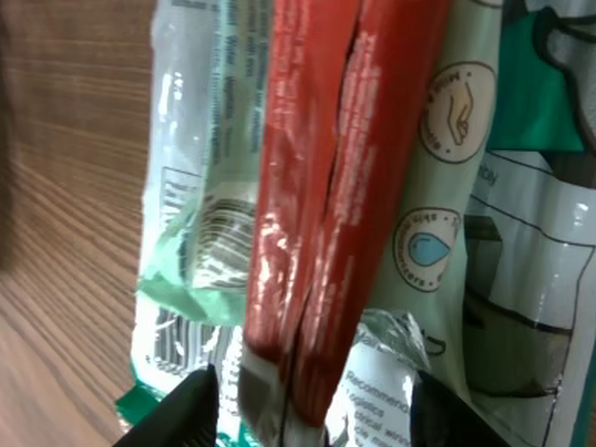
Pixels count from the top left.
**Question:** Let me know the depth of point (373, 374).
[A] 0.06 m
[B] 0.23 m
[C] 0.46 m
[D] 0.12 m
**Answer:** [D]

**Question:** From this vantage point, how far off is point (201, 392)?
[A] 0.13 m
[B] 0.08 m
[C] 0.34 m
[D] 0.21 m
**Answer:** [B]

**Question:** Could you work out the distance between point (540, 306) and point (201, 392)?
[A] 0.06 m
[B] 0.08 m
**Answer:** [A]

**Question:** Please verify whether the lens is less than 0.048 m from point (497, 104).
[A] No
[B] Yes
**Answer:** [A]

**Question:** So is point (71, 91) further from the camera than 0.091 m, would you say?
[A] No
[B] Yes
**Answer:** [B]

**Question:** i need the depth for point (498, 94)
[A] 0.14 m
[B] 0.26 m
[C] 0.04 m
[D] 0.08 m
**Answer:** [D]

